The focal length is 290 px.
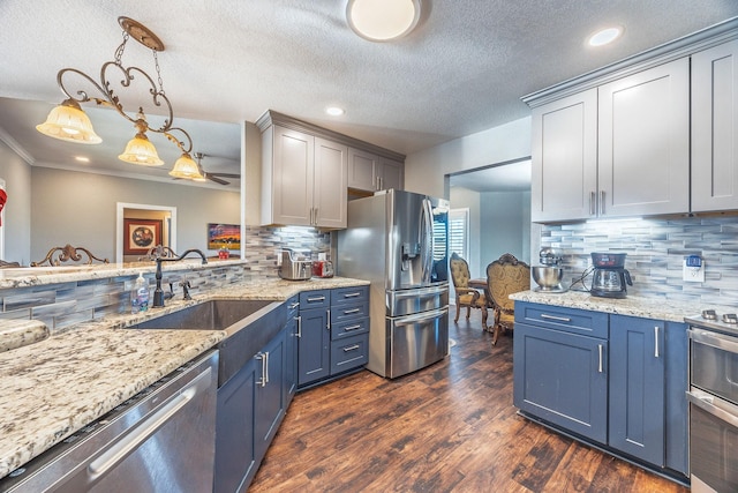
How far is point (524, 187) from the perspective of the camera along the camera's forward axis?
5758mm

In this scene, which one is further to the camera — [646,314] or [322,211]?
[322,211]

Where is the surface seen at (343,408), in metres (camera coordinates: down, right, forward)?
(1.21, -0.19, 2.20)

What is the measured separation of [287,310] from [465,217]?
504cm

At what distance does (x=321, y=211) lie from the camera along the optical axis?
301cm

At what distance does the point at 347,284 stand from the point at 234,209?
15.4 feet

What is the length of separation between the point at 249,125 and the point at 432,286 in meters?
2.41

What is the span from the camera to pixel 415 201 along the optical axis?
2.80 metres

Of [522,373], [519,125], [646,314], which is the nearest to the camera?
[646,314]

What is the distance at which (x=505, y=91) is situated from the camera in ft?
7.54

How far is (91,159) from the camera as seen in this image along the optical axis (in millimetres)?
4512

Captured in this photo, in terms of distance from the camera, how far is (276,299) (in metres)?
1.95

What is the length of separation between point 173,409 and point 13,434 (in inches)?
13.9

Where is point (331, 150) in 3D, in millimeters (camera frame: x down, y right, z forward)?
(-1013, -397, 3105)

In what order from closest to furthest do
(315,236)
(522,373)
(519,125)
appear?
(522,373) < (519,125) < (315,236)

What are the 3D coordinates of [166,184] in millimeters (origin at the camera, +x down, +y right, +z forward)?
(-1191, -3870, 5609)

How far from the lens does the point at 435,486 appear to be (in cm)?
149

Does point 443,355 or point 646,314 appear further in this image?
point 443,355

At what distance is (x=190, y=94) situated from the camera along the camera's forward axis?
92.6 inches

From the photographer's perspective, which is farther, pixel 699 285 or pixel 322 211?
pixel 322 211

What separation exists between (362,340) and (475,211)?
445 centimetres

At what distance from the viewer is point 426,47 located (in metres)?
1.80

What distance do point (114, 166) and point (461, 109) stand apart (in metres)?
5.54
